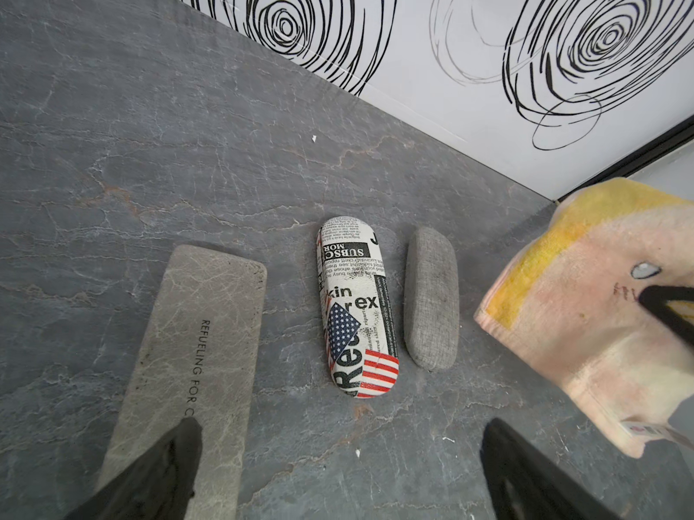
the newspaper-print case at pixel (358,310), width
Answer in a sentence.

The span of the newspaper-print case at pixel (358,310) from edge to edge is 6.2 cm.

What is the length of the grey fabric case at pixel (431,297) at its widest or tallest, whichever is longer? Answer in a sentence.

The maximum extent of the grey fabric case at pixel (431,297) is roughly 15.6 cm.

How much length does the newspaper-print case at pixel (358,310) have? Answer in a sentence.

The overall length of the newspaper-print case at pixel (358,310) works out to 15.7 cm.

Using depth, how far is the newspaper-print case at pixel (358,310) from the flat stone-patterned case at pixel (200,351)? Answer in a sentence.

Between the newspaper-print case at pixel (358,310) and the flat stone-patterned case at pixel (200,351), the distance is 12.4 cm.

